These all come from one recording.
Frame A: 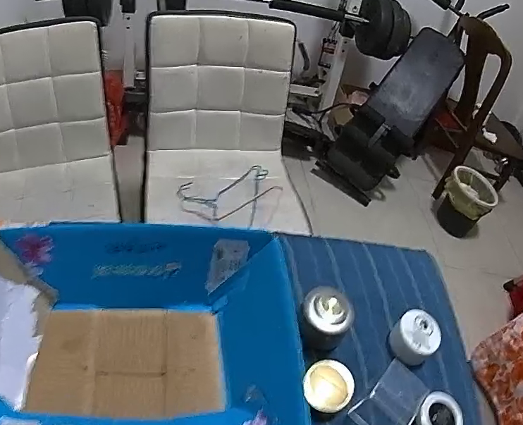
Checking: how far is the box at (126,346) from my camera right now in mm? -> 477 mm
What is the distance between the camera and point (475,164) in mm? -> 2520 mm
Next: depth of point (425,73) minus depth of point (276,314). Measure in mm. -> 1410 mm
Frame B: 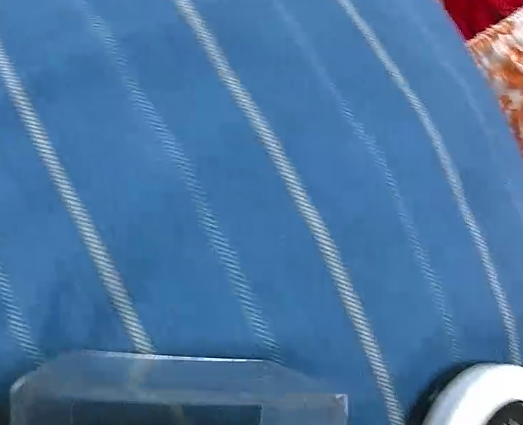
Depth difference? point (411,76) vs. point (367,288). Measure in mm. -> 31 mm
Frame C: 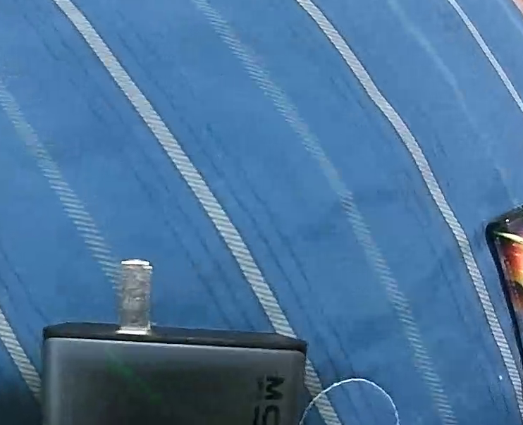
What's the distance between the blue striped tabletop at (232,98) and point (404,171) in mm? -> 52 mm
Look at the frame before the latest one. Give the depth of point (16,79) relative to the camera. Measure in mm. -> 127 mm
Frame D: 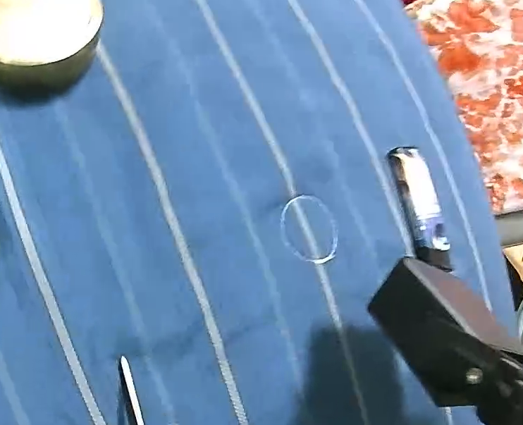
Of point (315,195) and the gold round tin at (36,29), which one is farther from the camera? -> point (315,195)
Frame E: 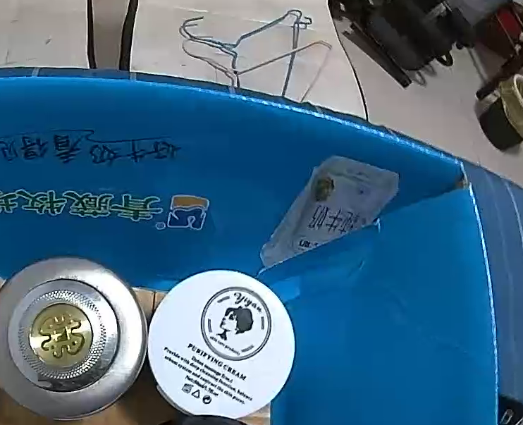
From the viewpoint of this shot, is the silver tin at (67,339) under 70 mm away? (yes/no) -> no
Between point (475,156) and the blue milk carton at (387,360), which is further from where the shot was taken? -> point (475,156)
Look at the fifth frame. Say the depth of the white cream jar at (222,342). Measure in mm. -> 178 mm
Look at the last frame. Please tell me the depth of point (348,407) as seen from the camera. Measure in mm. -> 187 mm
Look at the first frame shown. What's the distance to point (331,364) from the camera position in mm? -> 498 mm
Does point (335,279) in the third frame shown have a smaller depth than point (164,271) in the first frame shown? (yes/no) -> yes
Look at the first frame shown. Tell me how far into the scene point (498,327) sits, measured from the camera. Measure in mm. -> 1646 mm
